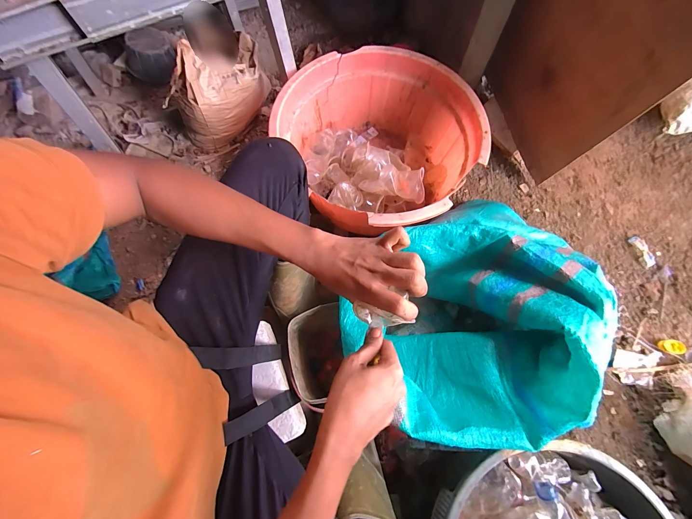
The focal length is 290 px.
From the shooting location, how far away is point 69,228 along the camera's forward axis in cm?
25.3

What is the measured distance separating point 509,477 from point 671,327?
0.745m

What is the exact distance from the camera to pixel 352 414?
28.4 cm

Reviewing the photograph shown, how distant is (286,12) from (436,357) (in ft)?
5.363

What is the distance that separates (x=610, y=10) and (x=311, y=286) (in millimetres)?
902

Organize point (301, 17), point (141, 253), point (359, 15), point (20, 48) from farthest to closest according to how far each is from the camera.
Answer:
1. point (301, 17)
2. point (359, 15)
3. point (141, 253)
4. point (20, 48)

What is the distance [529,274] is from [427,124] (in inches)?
23.30

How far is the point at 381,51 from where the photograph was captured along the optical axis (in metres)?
0.850

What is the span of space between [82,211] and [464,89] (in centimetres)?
91.0

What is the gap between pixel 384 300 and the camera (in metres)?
0.287

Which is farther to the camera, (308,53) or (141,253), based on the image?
(308,53)

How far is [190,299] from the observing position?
45.7 centimetres

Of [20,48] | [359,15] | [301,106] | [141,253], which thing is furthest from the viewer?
[359,15]

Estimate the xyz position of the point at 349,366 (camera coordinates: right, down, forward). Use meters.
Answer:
(0.004, 0.112, 0.309)

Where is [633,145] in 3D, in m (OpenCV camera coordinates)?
(1.023, -0.405, 1.042)

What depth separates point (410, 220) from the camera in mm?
669

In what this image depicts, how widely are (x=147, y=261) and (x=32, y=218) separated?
0.788 meters

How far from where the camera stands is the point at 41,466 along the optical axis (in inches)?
6.77

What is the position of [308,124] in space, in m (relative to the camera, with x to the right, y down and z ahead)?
(-0.115, -0.412, 0.896)

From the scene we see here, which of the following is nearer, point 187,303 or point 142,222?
point 187,303

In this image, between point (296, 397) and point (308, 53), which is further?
point (308, 53)

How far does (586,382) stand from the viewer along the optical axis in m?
0.476

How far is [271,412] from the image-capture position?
1.601 feet
